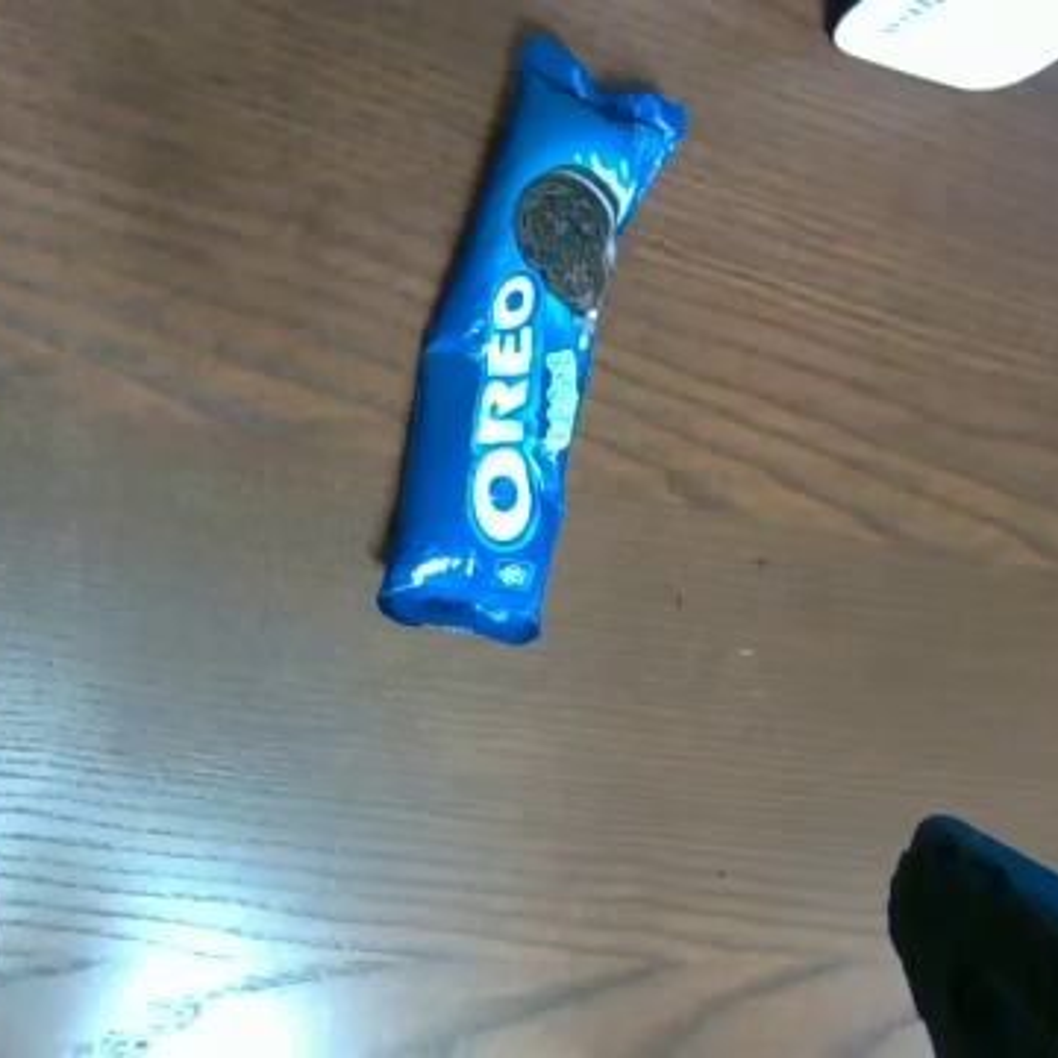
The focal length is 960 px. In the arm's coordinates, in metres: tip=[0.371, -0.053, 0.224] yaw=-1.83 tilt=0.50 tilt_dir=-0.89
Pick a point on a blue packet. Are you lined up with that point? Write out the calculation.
Blue packet: at (589, 145)
Where the gripper would land: (216, 592)
Error right in the picture ≈ 0.115 m
Error up in the picture ≈ 0.148 m
Picture right, in the arm's axes = (cos(yaw), sin(yaw)) = (cos(-1.83), sin(-1.83)) = (-0.256, -0.967)
Picture up, in the arm's axes = (-sin(yaw), cos(yaw)) = (0.967, -0.256)
Move = error right × picture right + error up × picture up = 0.115 × (-0.256, -0.967) + 0.148 × (0.967, -0.256) = (0.114, -0.149) m
New position = tip + move = (0.371, -0.053) + (0.114, -0.149) = (0.485, -0.202) m
Length of the move = √(0.114² + (-0.149)²) = 0.188 m
Lined up (within 0.02 m)? 0.188 ≥ 0.02, so no
